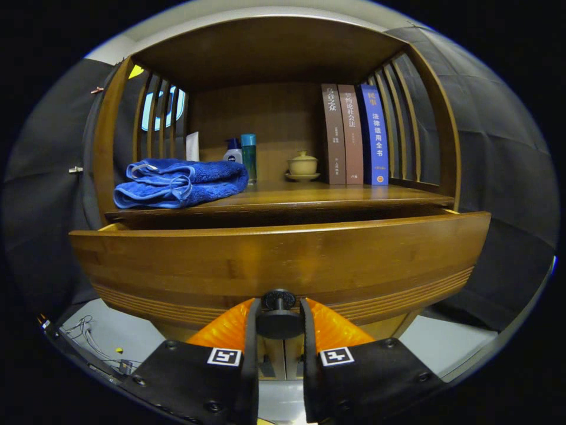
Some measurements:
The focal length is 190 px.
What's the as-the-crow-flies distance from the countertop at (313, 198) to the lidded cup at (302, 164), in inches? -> around 9.2 inches
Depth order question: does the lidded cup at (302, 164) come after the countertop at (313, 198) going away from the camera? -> yes
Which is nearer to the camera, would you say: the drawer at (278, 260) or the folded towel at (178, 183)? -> the drawer
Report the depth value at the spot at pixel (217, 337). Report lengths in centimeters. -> around 7.8 centimeters
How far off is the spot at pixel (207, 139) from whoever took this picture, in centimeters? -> around 49.6 centimeters
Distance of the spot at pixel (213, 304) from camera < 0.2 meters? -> yes
